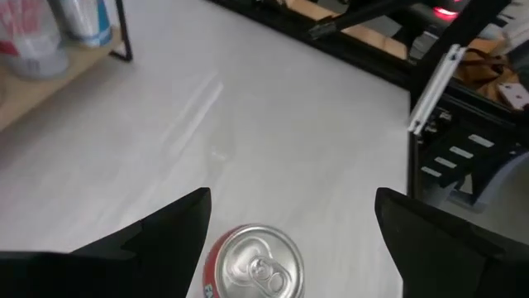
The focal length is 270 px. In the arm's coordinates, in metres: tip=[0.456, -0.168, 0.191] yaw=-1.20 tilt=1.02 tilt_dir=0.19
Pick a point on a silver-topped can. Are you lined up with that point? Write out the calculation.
Silver-topped can: pixel (254, 261)
Going straight down, the gripper lands at: (253, 248)
Gap right in the picture: about 0.001 m
Gap up in the picture: about -0.008 m
Picture right, in the arm's axes = (cos(yaw), sin(yaw)) = (cos(-1.20), sin(-1.20)) = (0.362, -0.932)
Picture up, in the arm's axes = (-sin(yaw), cos(yaw)) = (0.932, 0.362)
Move = gap right * picture right + gap up * picture up = 0.001 * (0.362, -0.932) + (-0.008) * (0.932, 0.362) = (-0.007, -0.004) m
New position = tip + move = (0.456, -0.168) + (-0.007, -0.004) = (0.449, -0.172) m
Length of the move = sqrt((-0.007)^2 + (-0.004)^2) = 0.008 m
Lined up (within 0.02 m)? 0.008 < 0.02, so yes
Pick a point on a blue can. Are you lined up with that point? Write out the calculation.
Blue can: pixel (83, 15)
Going straight down, the gripper lands at: (253, 248)
Gap right in the picture: about -0.187 m
Gap up in the picture: about 0.237 m
Picture right, in the arm's axes = (cos(yaw), sin(yaw)) = (cos(-1.20), sin(-1.20)) = (0.362, -0.932)
Picture up, in the arm's axes = (-sin(yaw), cos(yaw)) = (0.932, 0.362)
Move = gap right * picture right + gap up * picture up = -0.187 * (0.362, -0.932) + 0.237 * (0.932, 0.362) = (0.153, 0.260) m
New position = tip + move = (0.456, -0.168) + (0.153, 0.260) = (0.609, 0.092) m
Length of the move = sqrt(0.153^2 + 0.260^2) = 0.302 m
Lined up (within 0.02 m)? 0.302 >= 0.02, so no
